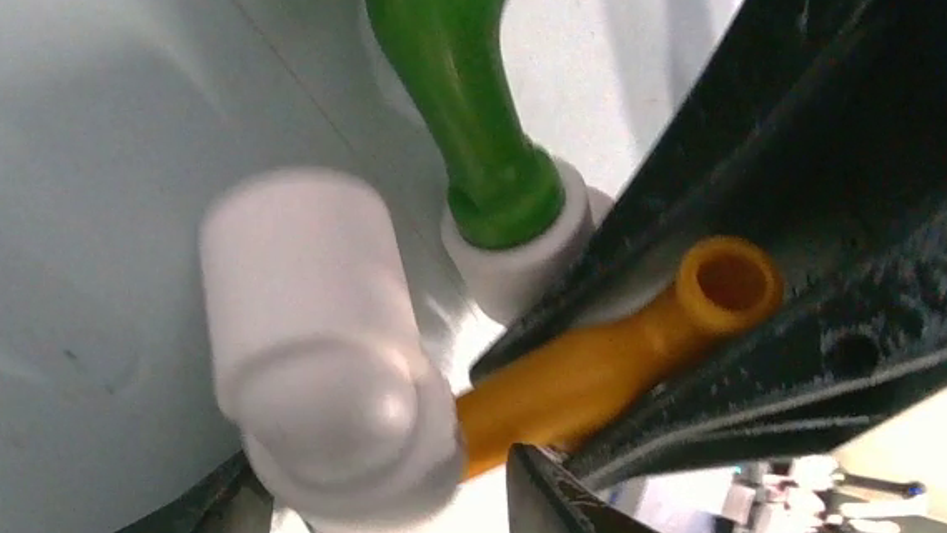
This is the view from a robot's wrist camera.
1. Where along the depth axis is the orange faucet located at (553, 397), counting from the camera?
15.5 centimeters or so.
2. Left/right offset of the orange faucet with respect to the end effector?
Something like 3.7 centimeters right.
